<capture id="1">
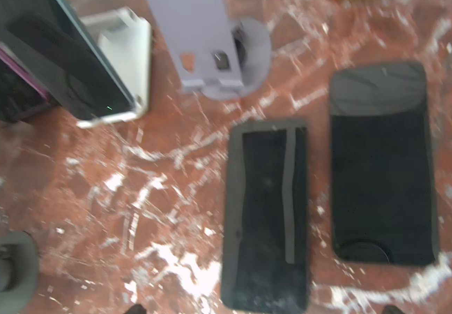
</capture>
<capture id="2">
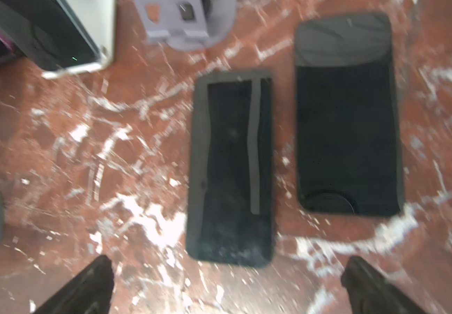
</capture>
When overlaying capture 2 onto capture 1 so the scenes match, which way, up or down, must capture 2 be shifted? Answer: down
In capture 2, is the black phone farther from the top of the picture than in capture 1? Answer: no
